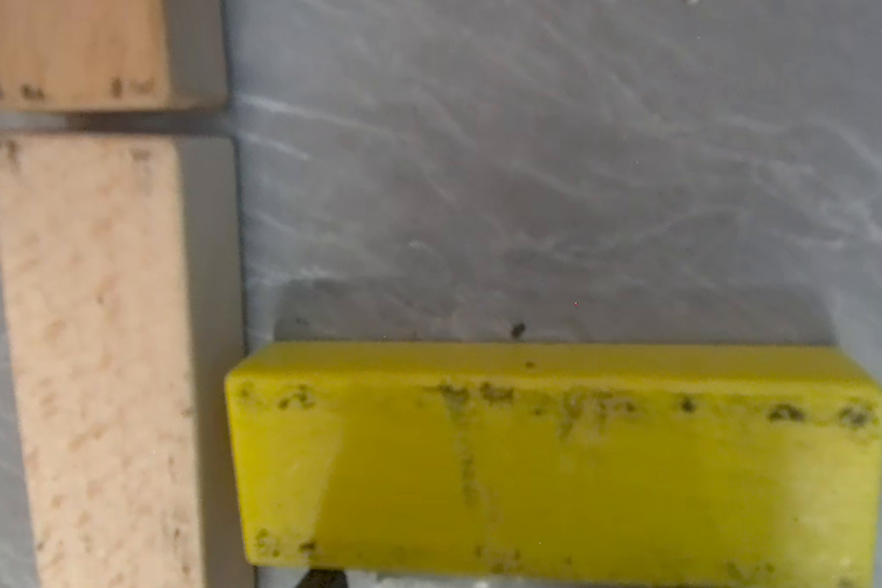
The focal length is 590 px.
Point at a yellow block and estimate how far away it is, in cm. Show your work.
Pixel: (663, 467)
Edge pixels: (232, 443), (881, 473)
Apparent span = sqrt((881 - 232)**2 + (473 - 443)**2) = 650 px
Actual span ~ 8.8 cm
Depth = focal length * actual span / apparent span = 590 * 8.8 / 650 = 8.0 cm
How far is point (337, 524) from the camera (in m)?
0.085
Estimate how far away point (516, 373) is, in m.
0.080
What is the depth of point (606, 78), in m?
0.087
